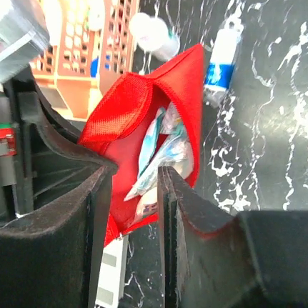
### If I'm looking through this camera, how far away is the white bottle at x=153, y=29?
approx. 36.6 cm

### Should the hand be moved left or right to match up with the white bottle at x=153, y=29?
right

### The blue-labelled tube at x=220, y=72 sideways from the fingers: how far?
11.0 cm right

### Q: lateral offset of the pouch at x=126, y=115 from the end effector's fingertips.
0.7 cm left

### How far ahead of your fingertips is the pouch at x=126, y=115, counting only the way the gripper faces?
approx. 6.1 cm

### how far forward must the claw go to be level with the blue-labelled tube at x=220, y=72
approx. 23.4 cm

